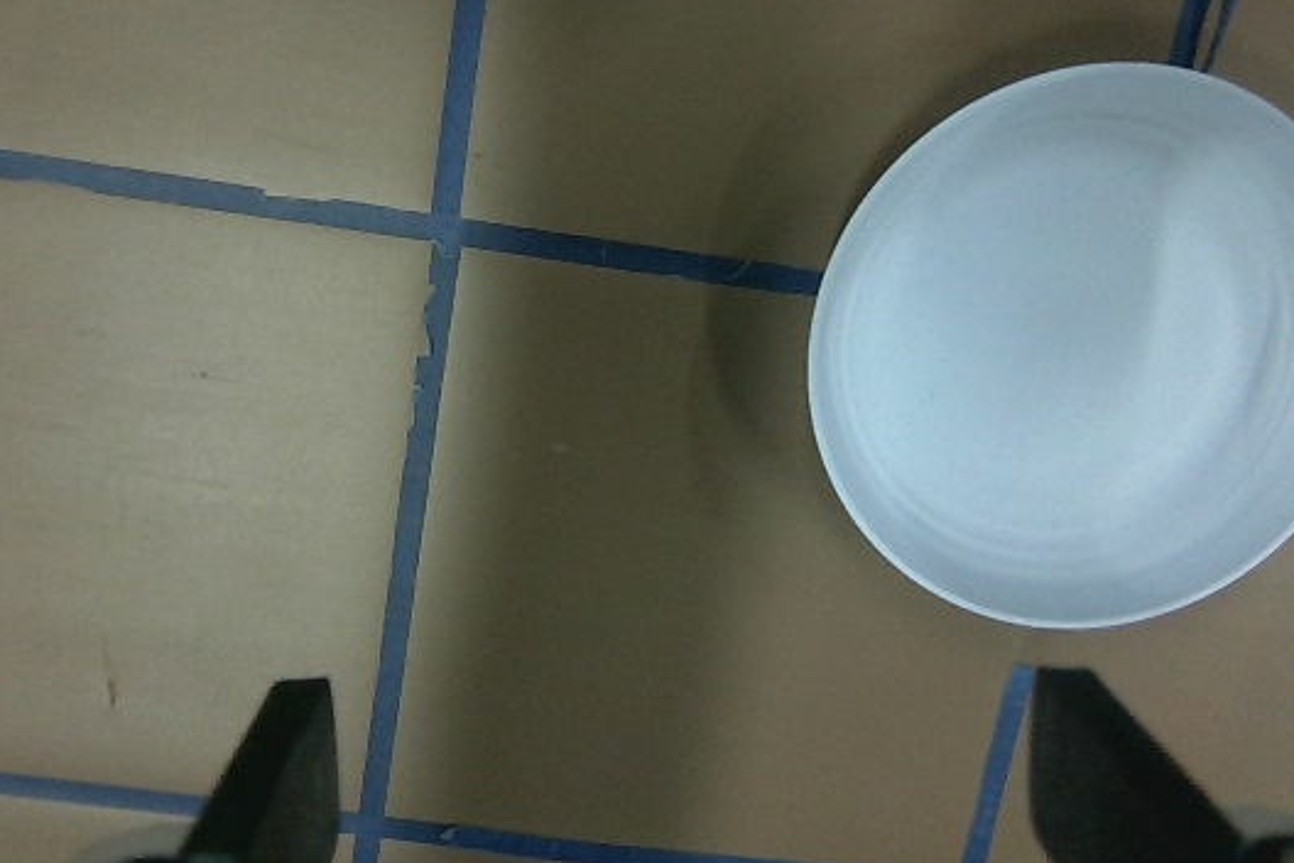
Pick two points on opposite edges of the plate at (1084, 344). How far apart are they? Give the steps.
Physical span ≈ 20.1 cm
Edge pixels: (1085, 64), (1085, 628)
Apparent span = 628 − 64 = 564 px
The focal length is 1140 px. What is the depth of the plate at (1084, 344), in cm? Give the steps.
Distance from the camera = focal length × physical span ÷ apparent span = 1140 × 20.1 ÷ 564 = 40.6 cm
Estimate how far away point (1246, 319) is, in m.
0.412
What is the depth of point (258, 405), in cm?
40.9
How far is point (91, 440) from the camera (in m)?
0.409
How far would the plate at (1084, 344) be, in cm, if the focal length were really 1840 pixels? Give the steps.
Distance from the camera = focal length × physical span ÷ apparent span = 1840 × 20.1 ÷ 564 = 65.6 cm
